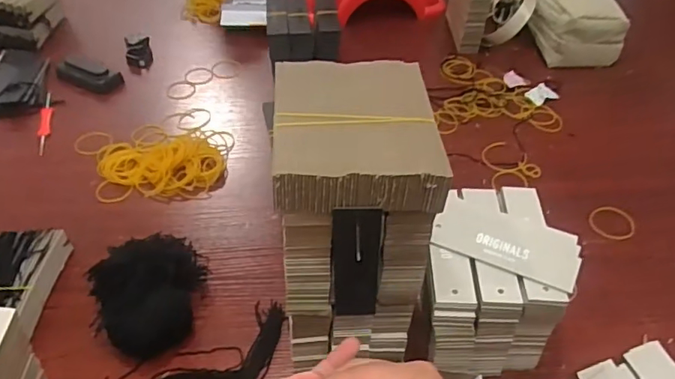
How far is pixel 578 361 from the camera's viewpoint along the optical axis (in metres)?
0.489

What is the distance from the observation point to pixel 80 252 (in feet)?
1.916

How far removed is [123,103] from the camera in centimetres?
80.6

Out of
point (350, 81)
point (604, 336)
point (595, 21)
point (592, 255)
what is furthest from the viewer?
point (595, 21)

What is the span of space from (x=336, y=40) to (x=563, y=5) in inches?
14.01

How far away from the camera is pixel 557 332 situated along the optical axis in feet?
1.716

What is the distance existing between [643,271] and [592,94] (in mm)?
332

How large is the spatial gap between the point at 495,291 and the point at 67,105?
0.663m

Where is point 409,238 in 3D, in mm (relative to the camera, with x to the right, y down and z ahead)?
(49, 34, 358)

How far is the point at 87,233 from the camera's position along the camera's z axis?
58.8 centimetres

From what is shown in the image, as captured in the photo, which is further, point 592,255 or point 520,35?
point 520,35

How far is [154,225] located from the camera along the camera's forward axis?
60.9cm

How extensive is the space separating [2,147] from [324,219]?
57.7 centimetres

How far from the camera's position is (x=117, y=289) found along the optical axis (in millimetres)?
483

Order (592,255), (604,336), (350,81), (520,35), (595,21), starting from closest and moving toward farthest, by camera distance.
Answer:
1. (350,81)
2. (604,336)
3. (592,255)
4. (595,21)
5. (520,35)

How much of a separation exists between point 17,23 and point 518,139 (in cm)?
79.5

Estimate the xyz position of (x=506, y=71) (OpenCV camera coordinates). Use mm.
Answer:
(268, -187, 832)

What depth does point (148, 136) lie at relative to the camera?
0.730 metres

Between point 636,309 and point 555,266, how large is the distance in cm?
17.5

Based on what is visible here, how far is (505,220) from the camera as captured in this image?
469 mm

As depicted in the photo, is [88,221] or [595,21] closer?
[88,221]

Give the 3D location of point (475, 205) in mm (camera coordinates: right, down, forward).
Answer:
(127, 15, 483)

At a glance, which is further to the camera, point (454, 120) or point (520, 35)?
point (520, 35)
